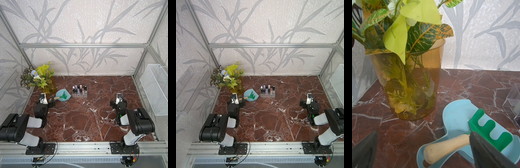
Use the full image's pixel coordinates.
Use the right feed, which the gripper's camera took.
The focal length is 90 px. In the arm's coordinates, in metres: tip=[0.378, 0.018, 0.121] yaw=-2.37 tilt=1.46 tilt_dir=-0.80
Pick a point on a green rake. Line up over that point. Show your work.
Green rake: pixel (491, 124)
Going straight down, the gripper lands at: (424, 162)
Gap right in the image ≈ 0.135 m
Gap up in the image ≈ 0.063 m
Image right, in the arm's axes = (cos(yaw), sin(yaw)) = (cos(-2.37), sin(-2.37)) = (-0.717, -0.697)
Image up, in the arm's axes = (-sin(yaw), cos(yaw)) = (0.697, -0.717)
Move = gap right · image right + gap up · image up = 0.135 · (-0.717, -0.697) + 0.063 · (0.697, -0.717) = (-0.053, -0.139) m
Target = tip + move = (0.378, 0.018) + (-0.053, -0.139) = (0.325, -0.121) m
Length of the move = √((-0.053)² + (-0.139)²) = 0.149 m
Lined up to begin with (within 0.02 m)? 0.149 ≥ 0.02, so no
